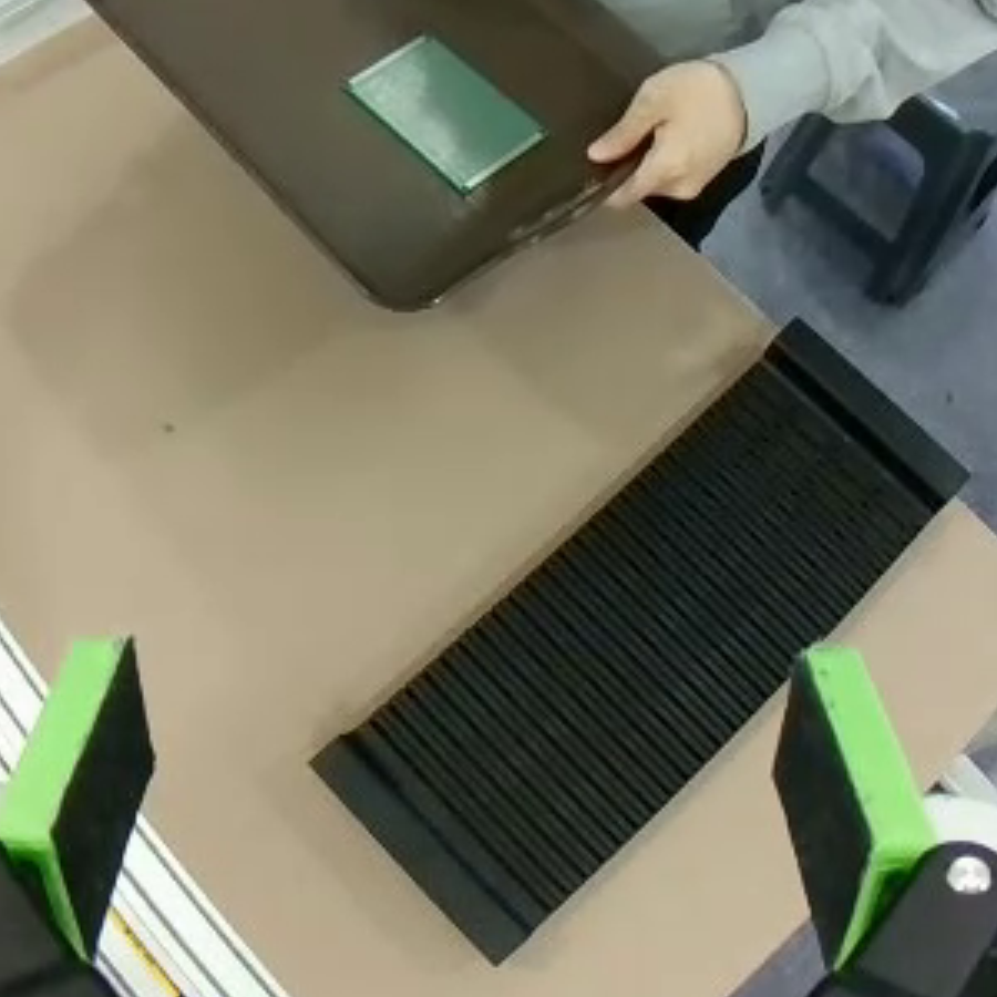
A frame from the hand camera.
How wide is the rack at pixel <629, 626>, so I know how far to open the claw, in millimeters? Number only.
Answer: 178
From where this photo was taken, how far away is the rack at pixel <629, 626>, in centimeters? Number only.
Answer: 79.1
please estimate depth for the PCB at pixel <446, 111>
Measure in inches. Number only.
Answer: 31.0
